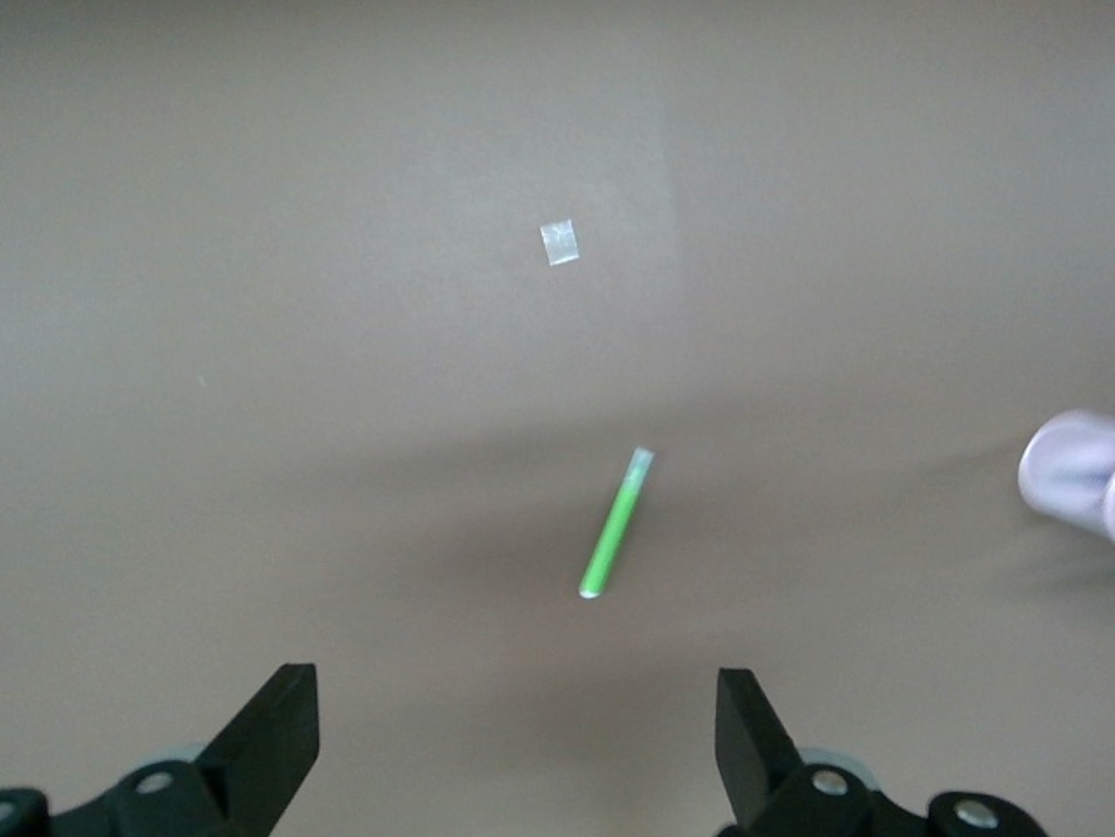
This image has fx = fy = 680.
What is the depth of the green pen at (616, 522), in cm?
56.6
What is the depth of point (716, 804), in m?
0.610
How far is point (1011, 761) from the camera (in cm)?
61.0
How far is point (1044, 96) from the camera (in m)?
0.507
